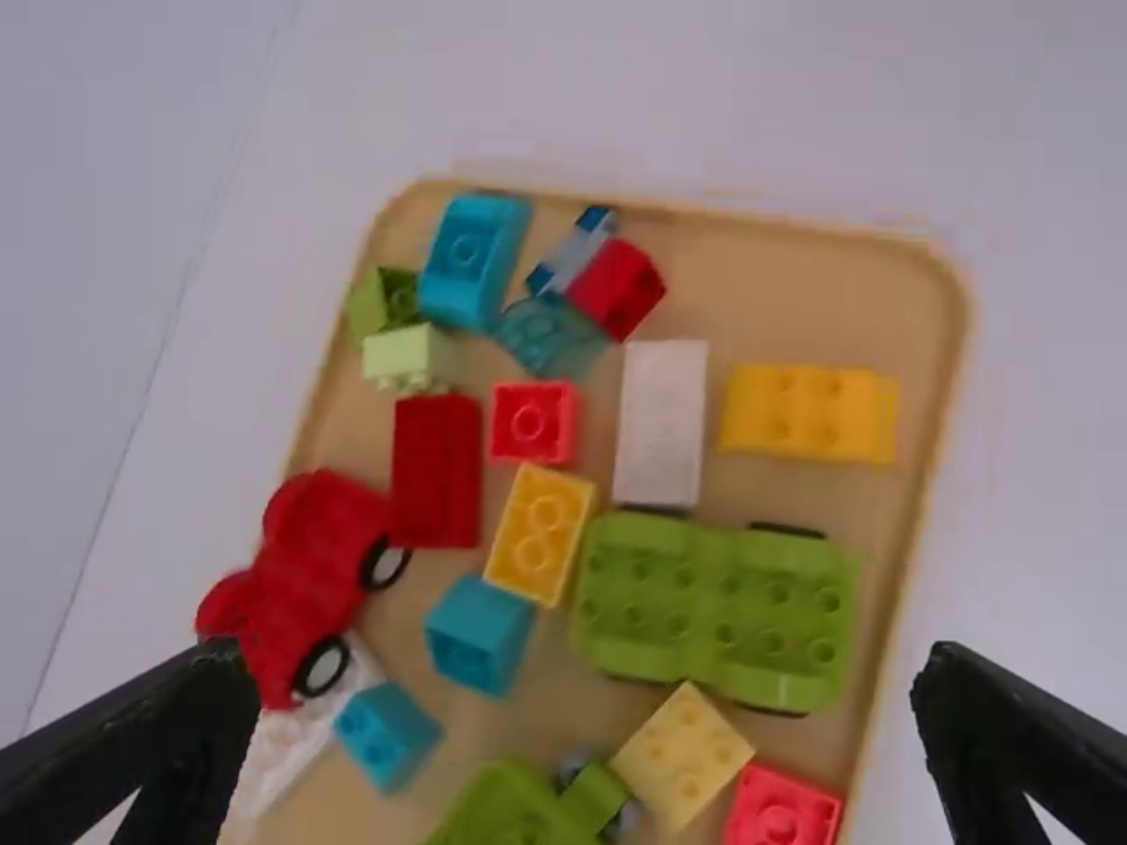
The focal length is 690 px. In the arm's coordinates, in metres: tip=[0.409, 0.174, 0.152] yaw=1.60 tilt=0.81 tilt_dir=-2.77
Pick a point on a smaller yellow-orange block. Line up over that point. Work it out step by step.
Smaller yellow-orange block: pixel (550, 502)
Spot straight below the gripper: (731, 651)
Error right in the picture ≈ -0.064 m
Error up in the picture ≈ 0.055 m
Picture right, in the arm's axes = (cos(yaw), sin(yaw)) = (cos(1.60), sin(1.60)) = (-0.029, 1.000)
Picture up, in the arm's axes = (-sin(yaw), cos(yaw)) = (-1.000, -0.029)
Move = error right · picture right + error up · picture up = -0.064 · (-0.029, 1.000) + 0.055 · (-1.000, -0.029) = (-0.053, -0.066) m
Goal = tip + move = (0.409, 0.174) + (-0.053, -0.066) = (0.356, 0.108) m
Length of the move = √((-0.053)² + (-0.066)²) = 0.085 m
Lined up already (within 0.02 m)? 0.085 ≥ 0.02, so no
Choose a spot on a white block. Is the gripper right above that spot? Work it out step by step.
White block: pixel (659, 456)
Spot straight below the gripper: (731, 651)
Error right in the picture ≈ -0.023 m
Error up in the picture ≈ 0.071 m
Picture right, in the arm's axes = (cos(yaw), sin(yaw)) = (cos(1.60), sin(1.60)) = (-0.029, 1.000)
Picture up, in the arm's axes = (-sin(yaw), cos(yaw)) = (-1.000, -0.029)
Move = error right · picture right + error up · picture up = -0.023 · (-0.029, 1.000) + 0.071 · (-1.000, -0.029) = (-0.070, -0.025) m
Goal = tip + move = (0.409, 0.174) + (-0.070, -0.025) = (0.339, 0.149) m
Length of the move = √((-0.070)² + (-0.025)²) = 0.074 m
Lined up (within 0.02 m)? 0.074 ≥ 0.02, so no
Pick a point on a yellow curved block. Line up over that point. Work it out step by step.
Yellow curved block: pixel (800, 412)
Spot straight below the gripper: (731, 651)
Error right in the picture ≈ 0.029 m
Error up in the picture ≈ 0.080 m
Picture right, in the arm's axes = (cos(yaw), sin(yaw)) = (cos(1.60), sin(1.60)) = (-0.029, 1.000)
Picture up, in the arm's axes = (-sin(yaw), cos(yaw)) = (-1.000, -0.029)
Move = error right · picture right + error up · picture up = 0.029 · (-0.029, 1.000) + 0.080 · (-1.000, -0.029) = (-0.081, 0.027) m
Goal = tip + move = (0.409, 0.174) + (-0.081, 0.027) = (0.328, 0.201) m
Length of the move = √((-0.081)² + 0.027²) = 0.085 m
Lined up already (within 0.02 m)? 0.085 ≥ 0.02, so no
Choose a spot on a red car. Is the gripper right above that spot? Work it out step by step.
Red car: pixel (326, 553)
Spot straight below the gripper: (731, 651)
Error right in the picture ≈ -0.163 m
Error up in the picture ≈ 0.039 m
Picture right, in the arm's axes = (cos(yaw), sin(yaw)) = (cos(1.60), sin(1.60)) = (-0.029, 1.000)
Picture up, in the arm's axes = (-sin(yaw), cos(yaw)) = (-1.000, -0.029)
Move = error right · picture right + error up · picture up = -0.163 · (-0.029, 1.000) + 0.039 · (-1.000, -0.029) = (-0.034, -0.164) m
Goal = tip + move = (0.409, 0.174) + (-0.034, -0.164) = (0.375, 0.010) m
Length of the move = √((-0.034)² + (-0.164)²) = 0.167 m
Lined up (within 0.02 m)? 0.167 ≥ 0.02, so no
